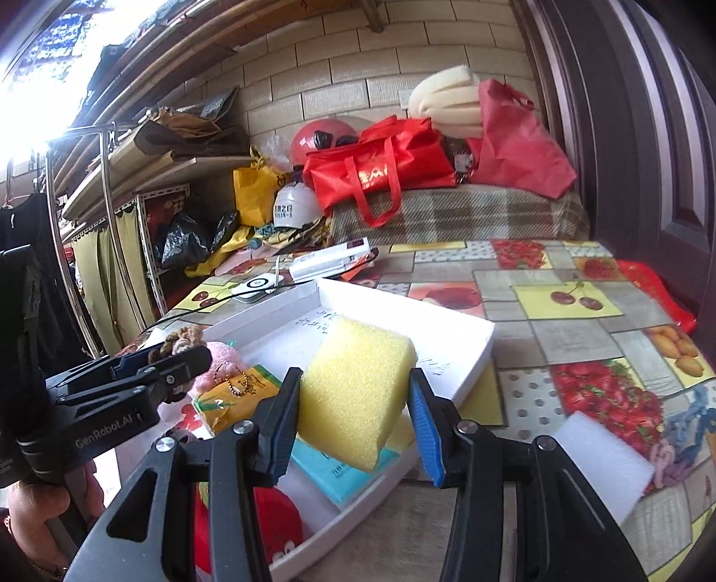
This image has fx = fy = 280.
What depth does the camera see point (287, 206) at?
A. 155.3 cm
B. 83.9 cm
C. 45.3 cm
B

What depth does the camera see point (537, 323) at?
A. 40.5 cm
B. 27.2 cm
B

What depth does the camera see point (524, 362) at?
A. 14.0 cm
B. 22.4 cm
B

